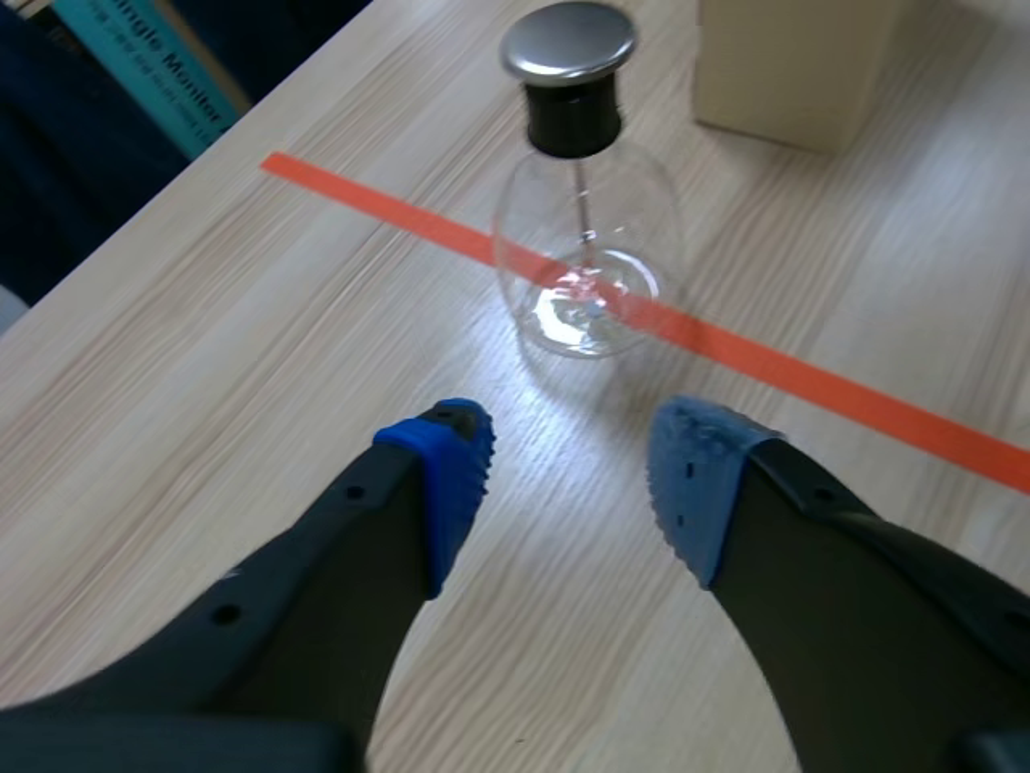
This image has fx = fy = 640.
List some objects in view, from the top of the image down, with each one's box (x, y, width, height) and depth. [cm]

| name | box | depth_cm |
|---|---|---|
| cardboard box | [694, 0, 210, 153] | 34.8 |
| teal book | [53, 0, 187, 159] | 50.4 |
| clear glass bottle | [492, 2, 189, 356] | 27.4 |

